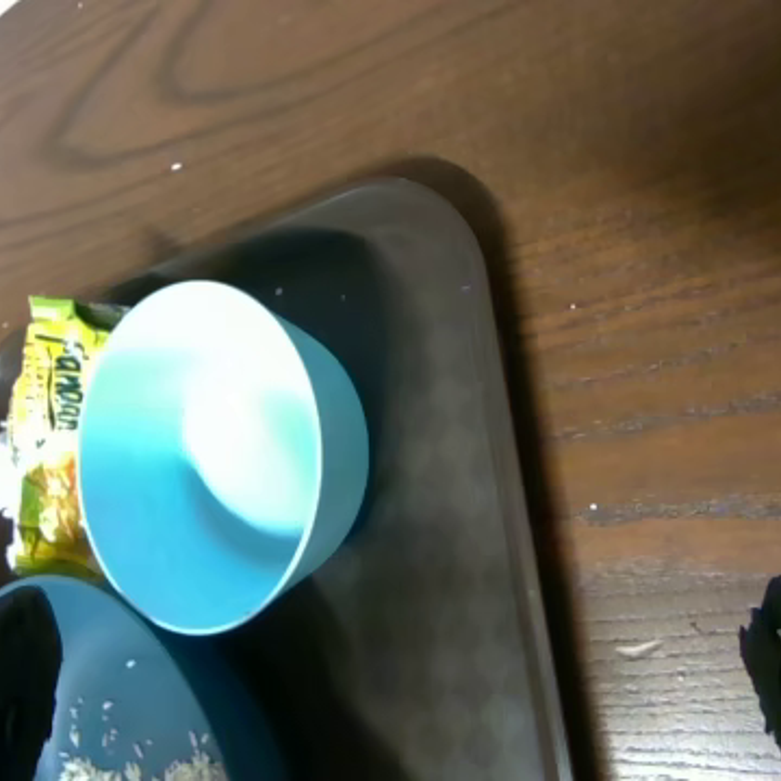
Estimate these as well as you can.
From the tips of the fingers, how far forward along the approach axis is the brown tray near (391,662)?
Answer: Still 11.3 centimetres.
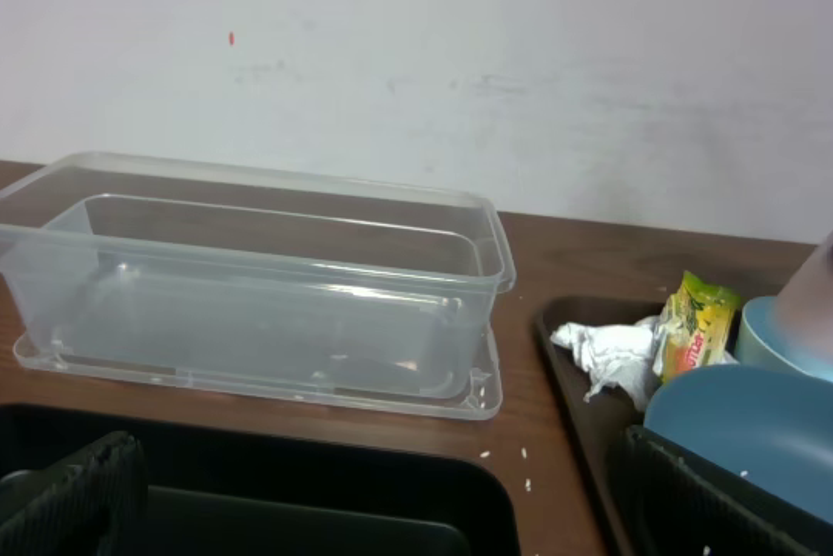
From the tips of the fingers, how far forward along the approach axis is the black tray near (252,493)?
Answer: Still 11.4 centimetres.
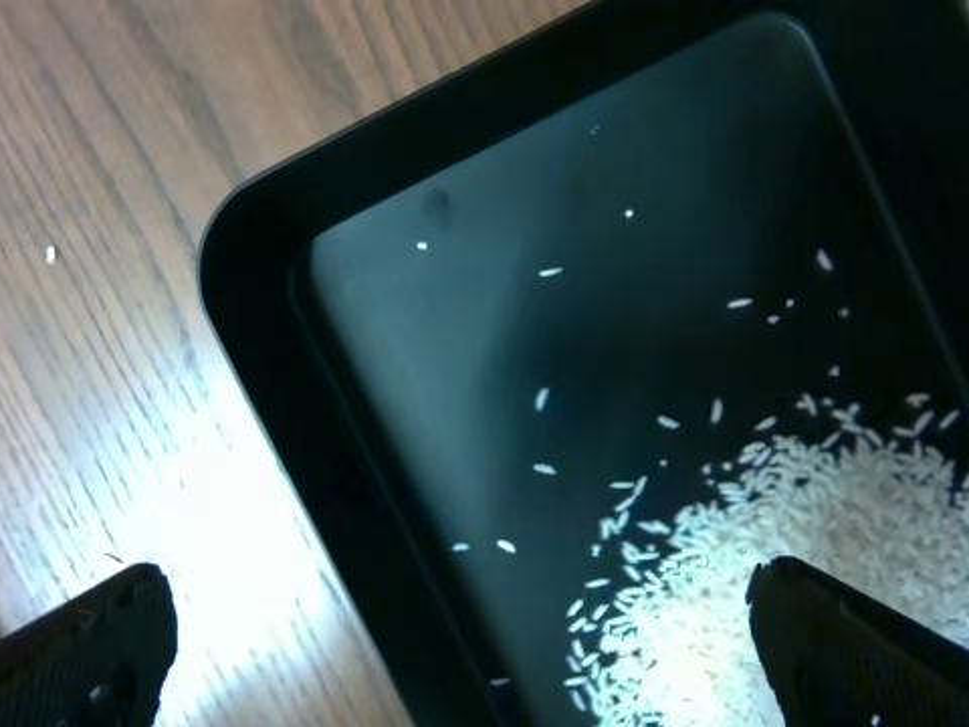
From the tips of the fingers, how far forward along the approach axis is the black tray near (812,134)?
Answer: Still 12.1 centimetres.
